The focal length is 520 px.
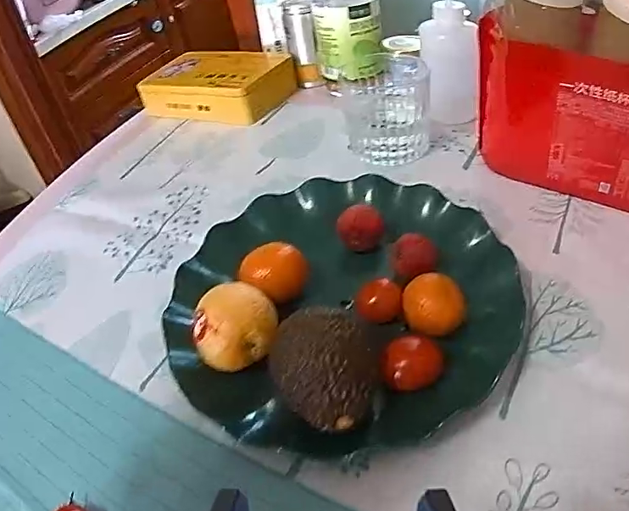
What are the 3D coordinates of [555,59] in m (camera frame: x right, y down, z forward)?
(0.168, -0.150, 0.328)

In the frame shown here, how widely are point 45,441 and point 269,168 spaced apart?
1.051 ft

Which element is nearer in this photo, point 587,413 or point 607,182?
point 587,413

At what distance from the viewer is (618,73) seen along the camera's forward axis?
30.9cm

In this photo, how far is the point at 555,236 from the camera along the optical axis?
0.386m

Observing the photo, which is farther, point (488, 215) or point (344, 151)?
point (344, 151)

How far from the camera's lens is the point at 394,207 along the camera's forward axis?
1.331 ft

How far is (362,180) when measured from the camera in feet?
1.381

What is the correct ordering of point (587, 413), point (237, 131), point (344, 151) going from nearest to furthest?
1. point (587, 413)
2. point (344, 151)
3. point (237, 131)

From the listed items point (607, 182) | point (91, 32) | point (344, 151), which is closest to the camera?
point (607, 182)

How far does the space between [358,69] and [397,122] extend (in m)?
0.143

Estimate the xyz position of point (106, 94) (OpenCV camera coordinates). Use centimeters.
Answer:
(-61.4, -50.8, 142.3)

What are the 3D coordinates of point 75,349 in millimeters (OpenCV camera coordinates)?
(-190, 67, 375)

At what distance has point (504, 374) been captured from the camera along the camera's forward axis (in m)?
0.304

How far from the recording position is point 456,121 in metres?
0.523

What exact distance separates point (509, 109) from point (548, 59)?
6.5 cm

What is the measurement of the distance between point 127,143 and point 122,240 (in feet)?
0.664

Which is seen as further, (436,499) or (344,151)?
(344,151)

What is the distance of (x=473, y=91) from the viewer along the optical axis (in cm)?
50.4

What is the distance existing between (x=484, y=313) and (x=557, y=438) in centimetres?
9.3

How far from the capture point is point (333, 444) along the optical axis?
26.6 cm

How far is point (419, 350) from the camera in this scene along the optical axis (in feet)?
0.955

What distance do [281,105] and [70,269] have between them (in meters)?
0.306
